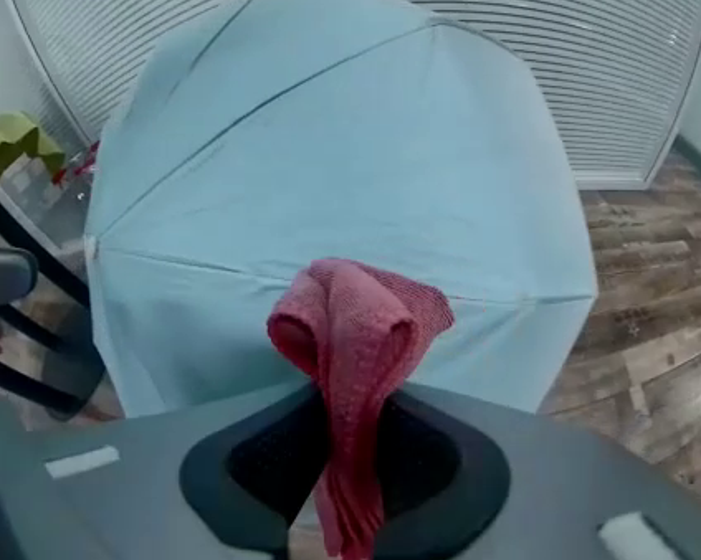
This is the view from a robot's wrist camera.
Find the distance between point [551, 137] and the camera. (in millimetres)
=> Approx. 207 mm.
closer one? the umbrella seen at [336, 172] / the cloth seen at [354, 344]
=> The cloth.
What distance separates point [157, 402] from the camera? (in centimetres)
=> Approx. 18.3 cm.
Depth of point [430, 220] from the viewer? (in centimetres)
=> Approx. 15.3 cm.
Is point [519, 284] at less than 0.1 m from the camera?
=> No.
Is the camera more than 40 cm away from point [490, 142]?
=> No.
